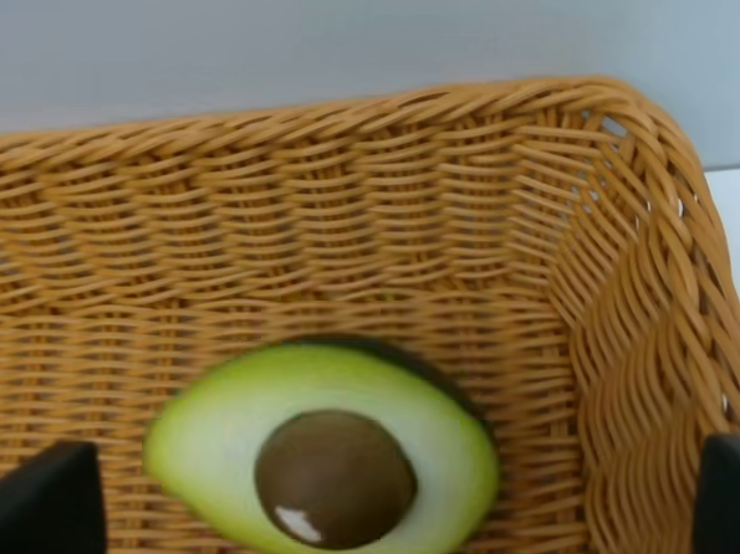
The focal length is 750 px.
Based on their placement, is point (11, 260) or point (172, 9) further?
point (11, 260)

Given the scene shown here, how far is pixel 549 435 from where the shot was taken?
0.726ft

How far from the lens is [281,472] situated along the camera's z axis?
0.167 metres

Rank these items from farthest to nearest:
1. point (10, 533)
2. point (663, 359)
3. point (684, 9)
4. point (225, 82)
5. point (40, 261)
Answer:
1. point (40, 261)
2. point (225, 82)
3. point (684, 9)
4. point (663, 359)
5. point (10, 533)

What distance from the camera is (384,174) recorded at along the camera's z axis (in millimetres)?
226

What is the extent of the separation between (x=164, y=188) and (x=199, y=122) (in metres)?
0.024

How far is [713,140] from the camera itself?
250 millimetres

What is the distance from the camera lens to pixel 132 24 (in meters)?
0.208

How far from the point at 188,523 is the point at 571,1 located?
0.183 m

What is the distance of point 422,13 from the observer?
204 millimetres

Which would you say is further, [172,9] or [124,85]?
[124,85]

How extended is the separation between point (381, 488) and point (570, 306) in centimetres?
9.4

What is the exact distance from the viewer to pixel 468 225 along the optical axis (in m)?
0.236

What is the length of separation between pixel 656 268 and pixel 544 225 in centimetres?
4.6

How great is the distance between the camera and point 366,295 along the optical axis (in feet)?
0.827

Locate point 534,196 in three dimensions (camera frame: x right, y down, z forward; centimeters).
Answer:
(4.9, -2.4, 22.6)

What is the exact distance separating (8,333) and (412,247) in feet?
0.474

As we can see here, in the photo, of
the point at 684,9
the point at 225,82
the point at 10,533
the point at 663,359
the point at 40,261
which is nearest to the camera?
the point at 10,533

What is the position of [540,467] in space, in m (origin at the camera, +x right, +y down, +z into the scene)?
(0.049, 0.055, 0.216)

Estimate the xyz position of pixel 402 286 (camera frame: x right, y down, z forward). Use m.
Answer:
(0.011, 0.003, 0.250)

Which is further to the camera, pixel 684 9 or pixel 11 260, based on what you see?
pixel 11 260

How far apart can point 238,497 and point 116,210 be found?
10.4cm

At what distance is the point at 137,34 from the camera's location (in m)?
0.211
